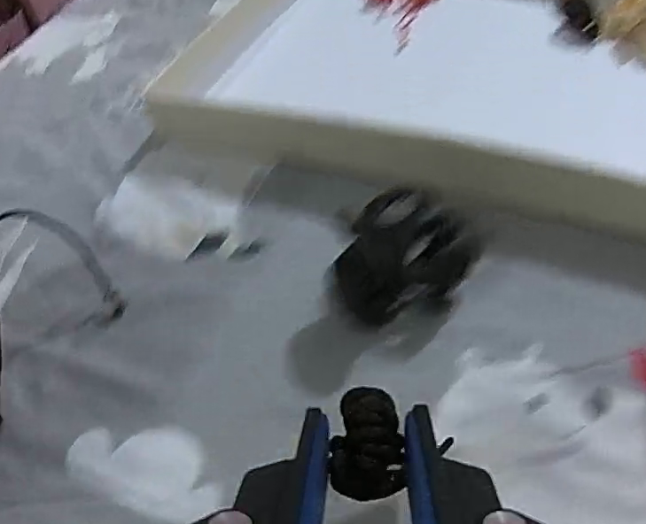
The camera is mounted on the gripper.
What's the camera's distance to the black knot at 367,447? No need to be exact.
0.12 meters.
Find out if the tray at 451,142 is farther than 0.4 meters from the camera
No.
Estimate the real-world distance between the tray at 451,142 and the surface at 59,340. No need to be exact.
0.20 meters.
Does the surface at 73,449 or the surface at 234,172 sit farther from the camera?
The surface at 234,172.
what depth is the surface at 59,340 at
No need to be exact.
0.24 meters.
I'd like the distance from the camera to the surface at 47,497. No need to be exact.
0.19 meters.
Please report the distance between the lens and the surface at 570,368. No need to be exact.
0.18 meters.
